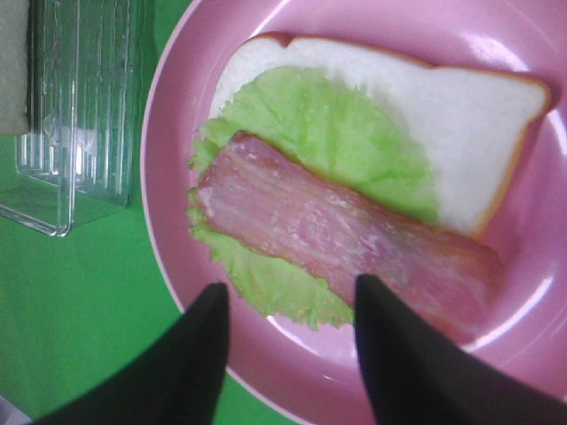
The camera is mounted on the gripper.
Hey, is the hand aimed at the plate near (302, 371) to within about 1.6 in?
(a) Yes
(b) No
(b) No
